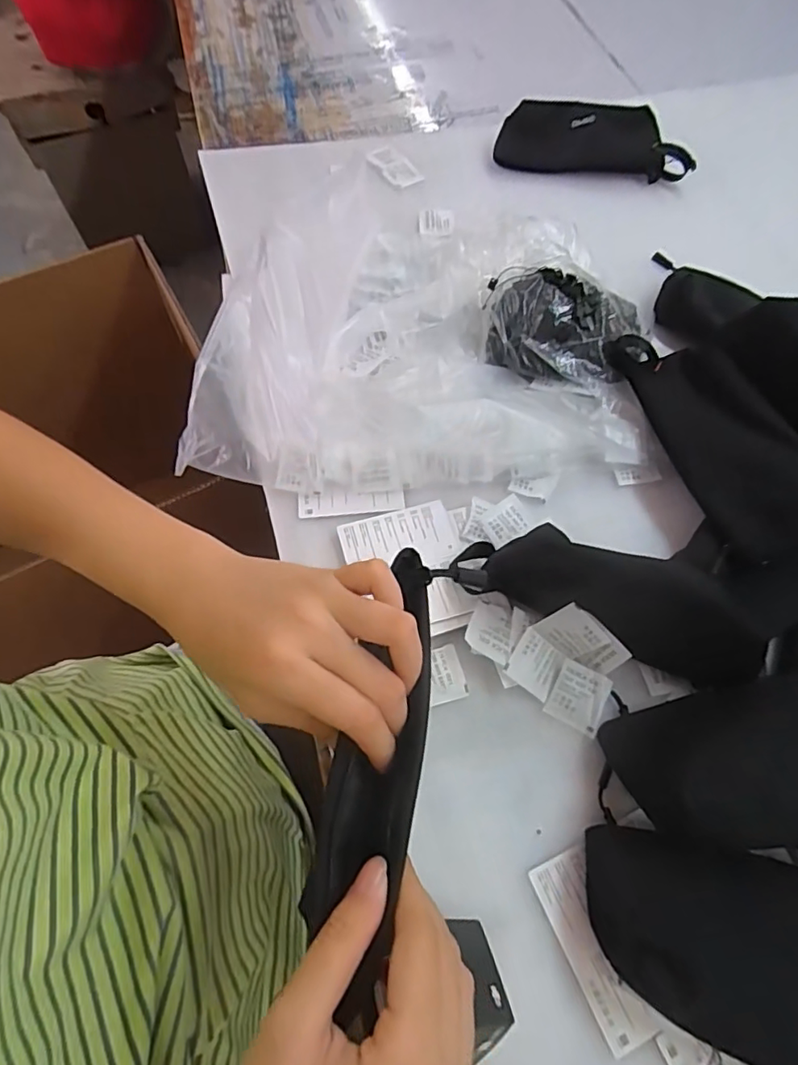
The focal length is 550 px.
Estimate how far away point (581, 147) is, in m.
0.64
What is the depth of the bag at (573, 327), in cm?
50.8
